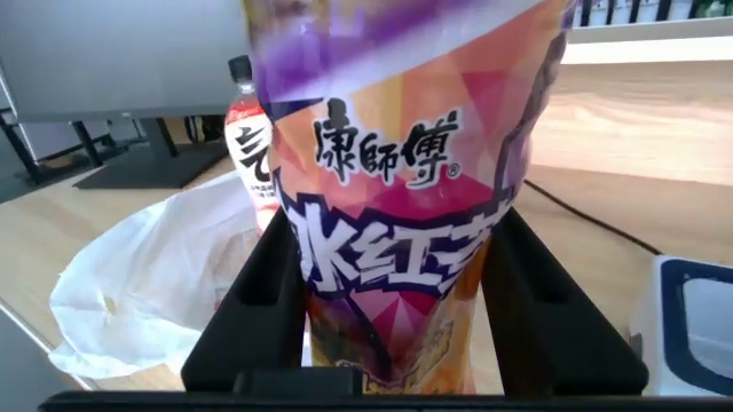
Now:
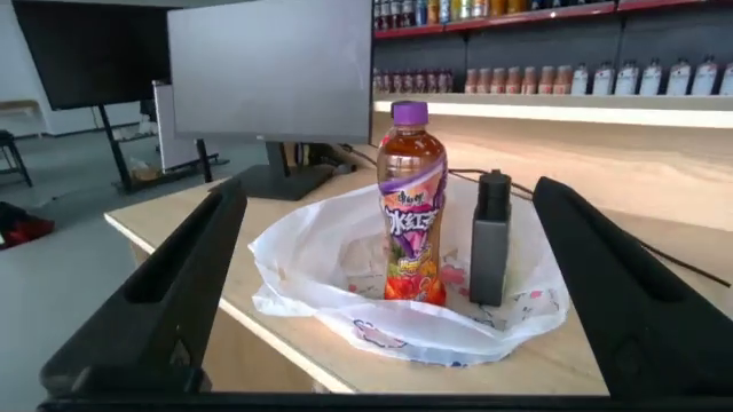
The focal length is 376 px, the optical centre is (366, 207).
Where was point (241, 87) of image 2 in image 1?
[91, 52]
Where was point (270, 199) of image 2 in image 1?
[145, 189]
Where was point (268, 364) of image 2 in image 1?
hidden
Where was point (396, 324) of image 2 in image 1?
hidden
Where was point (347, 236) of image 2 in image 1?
[221, 233]
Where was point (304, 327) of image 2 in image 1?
[145, 374]
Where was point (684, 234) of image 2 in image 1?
[604, 184]
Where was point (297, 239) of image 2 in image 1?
[133, 255]
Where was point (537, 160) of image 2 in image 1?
hidden
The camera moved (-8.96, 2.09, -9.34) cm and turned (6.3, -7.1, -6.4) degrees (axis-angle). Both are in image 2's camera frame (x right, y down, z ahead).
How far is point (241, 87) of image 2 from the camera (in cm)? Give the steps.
Same point in image 1: (91, 52)
Lens distortion: small
Corrected for the turn = (91, 52) rotated by (-6.3, 7.1, 6.4) degrees = (180, 84)
Disparity in x = 180 − 241 = -61 px
Pixels from centre = 180 − 366 = -186 px
Depth = (focal length × move right − pixels from centre × move ahead) / disparity = (376 × (-8.96) − (-186) × (-9.34)) / (-61) = (-3368.96 − 1737.24) / (-61) = -5106.2 / (-61) = 83.7 cm
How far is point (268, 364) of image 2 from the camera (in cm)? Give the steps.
Same point in image 1: hidden, so can't triangulate
Depth by eye ≈ 113.2 cm
